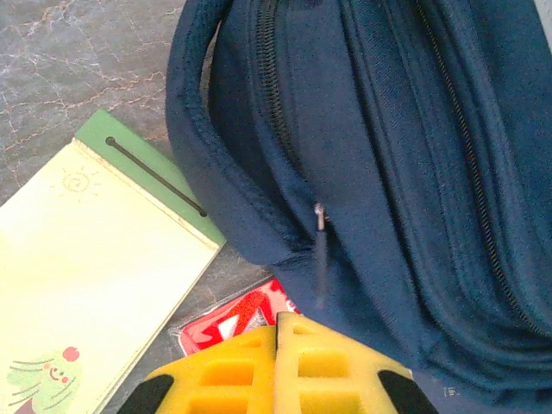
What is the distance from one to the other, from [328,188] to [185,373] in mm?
83

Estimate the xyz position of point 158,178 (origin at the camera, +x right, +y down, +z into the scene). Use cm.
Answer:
(-5.6, -1.4, 16.9)

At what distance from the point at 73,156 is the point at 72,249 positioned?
45 millimetres

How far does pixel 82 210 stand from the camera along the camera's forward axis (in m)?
0.160

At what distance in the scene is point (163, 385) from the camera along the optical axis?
0.200 ft

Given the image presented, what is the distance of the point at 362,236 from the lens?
128 millimetres

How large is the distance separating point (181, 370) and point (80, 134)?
0.142 metres

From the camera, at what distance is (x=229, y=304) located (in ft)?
0.587

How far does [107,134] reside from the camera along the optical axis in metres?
0.167

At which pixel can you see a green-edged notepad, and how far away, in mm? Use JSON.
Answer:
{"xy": [95, 276], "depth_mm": 155}

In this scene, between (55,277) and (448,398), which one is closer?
(55,277)

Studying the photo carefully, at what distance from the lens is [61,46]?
0.188m

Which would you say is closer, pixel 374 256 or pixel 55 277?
pixel 374 256

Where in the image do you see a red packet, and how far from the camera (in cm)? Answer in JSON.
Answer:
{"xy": [233, 322], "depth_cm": 17.6}

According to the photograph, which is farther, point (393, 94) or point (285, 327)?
point (393, 94)

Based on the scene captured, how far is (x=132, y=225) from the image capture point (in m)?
0.163

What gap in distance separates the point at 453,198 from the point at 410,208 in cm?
2.2

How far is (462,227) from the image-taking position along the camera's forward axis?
136 millimetres

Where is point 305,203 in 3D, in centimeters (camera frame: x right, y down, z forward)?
(1.3, -0.2, 13.2)
